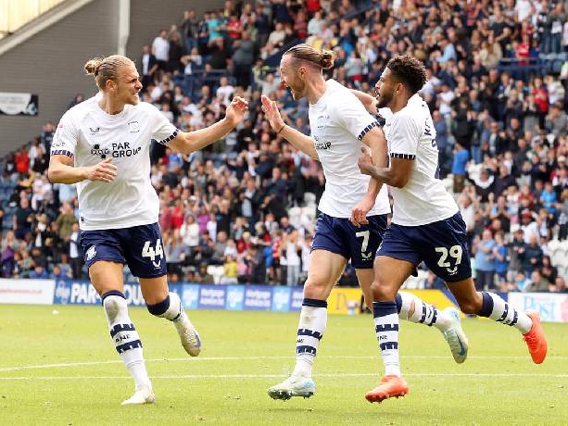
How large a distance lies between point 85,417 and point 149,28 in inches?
1353

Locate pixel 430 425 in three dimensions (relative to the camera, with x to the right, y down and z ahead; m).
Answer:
(0.98, 1.42, 8.73)

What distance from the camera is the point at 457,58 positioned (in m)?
31.4

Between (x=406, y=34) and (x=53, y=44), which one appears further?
(x=53, y=44)

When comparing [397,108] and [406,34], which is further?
[406,34]

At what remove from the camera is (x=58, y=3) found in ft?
139

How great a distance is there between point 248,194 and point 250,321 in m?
8.11

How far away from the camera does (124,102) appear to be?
10.5 metres

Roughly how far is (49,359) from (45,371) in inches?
65.2

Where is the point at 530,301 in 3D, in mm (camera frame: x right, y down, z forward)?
(4853, 1742, 25799)

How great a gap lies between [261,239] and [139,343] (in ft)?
68.0

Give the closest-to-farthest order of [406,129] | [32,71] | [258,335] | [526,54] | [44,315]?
[406,129] < [258,335] < [44,315] < [526,54] < [32,71]

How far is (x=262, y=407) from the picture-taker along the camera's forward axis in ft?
32.0

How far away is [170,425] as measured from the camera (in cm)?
852

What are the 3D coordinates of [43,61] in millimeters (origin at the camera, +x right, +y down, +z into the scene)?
(-7709, -4848, 42075)

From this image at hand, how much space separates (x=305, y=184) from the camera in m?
31.5

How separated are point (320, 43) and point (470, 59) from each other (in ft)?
14.9

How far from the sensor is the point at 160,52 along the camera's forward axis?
129 feet

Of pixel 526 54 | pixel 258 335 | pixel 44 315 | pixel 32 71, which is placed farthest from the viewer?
pixel 32 71

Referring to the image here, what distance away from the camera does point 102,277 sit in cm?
1015

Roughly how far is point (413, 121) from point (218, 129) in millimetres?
1788

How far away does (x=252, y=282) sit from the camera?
30477mm

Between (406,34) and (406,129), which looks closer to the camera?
(406,129)
